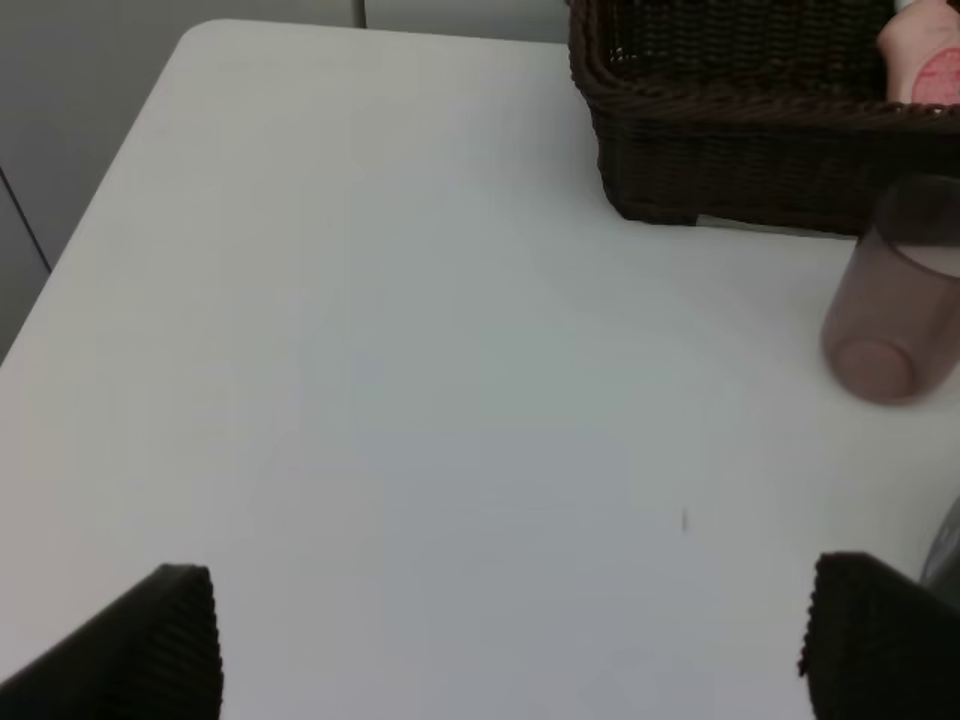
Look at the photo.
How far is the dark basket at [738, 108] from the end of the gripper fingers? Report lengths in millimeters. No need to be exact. 379 millimetres
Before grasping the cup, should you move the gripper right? yes
